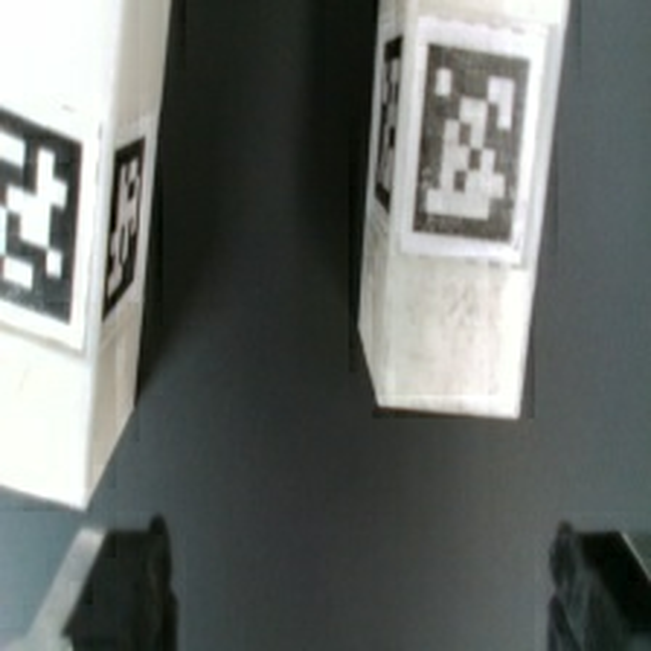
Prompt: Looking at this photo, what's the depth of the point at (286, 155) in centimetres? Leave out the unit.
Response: 11.3

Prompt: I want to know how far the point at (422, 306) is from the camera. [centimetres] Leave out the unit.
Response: 8.9

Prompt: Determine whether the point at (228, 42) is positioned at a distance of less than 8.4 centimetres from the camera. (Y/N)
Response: N

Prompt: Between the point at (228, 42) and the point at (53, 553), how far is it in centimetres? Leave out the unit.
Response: 9.1

